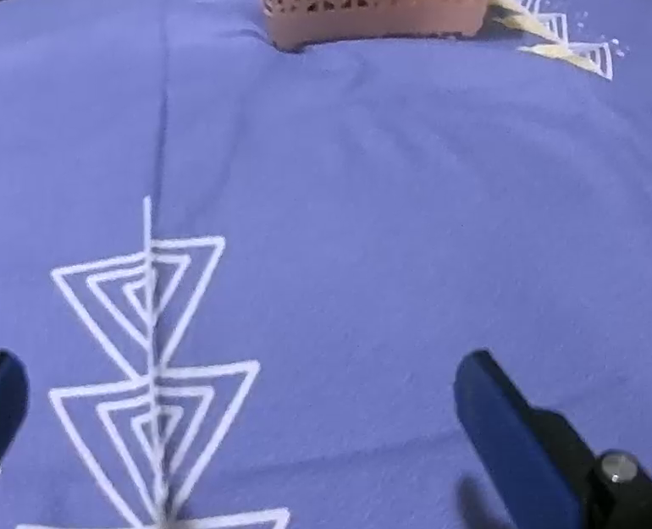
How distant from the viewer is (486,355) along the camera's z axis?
0.11m

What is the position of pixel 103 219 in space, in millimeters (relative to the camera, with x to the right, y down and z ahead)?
(-111, -22, 244)

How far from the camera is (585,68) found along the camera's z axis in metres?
0.32

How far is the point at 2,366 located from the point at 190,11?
35.5cm

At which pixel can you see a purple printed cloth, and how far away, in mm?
(316, 190), 256 mm

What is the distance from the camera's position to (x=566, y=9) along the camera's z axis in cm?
37.7

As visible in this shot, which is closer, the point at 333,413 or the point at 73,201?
the point at 333,413

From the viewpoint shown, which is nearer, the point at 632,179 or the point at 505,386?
the point at 505,386

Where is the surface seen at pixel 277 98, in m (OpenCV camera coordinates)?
(-0.027, -0.098, 0.299)

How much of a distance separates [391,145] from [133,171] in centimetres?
14.0

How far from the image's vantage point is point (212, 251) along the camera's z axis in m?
0.23

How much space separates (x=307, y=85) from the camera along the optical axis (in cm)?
30.5

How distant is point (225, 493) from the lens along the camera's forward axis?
177mm

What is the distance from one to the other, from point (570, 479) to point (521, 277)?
0.17 metres

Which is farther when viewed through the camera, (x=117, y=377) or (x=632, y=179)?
(x=632, y=179)

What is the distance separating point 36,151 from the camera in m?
0.28

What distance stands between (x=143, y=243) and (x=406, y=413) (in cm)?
14.2

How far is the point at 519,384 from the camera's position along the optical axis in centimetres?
20.2
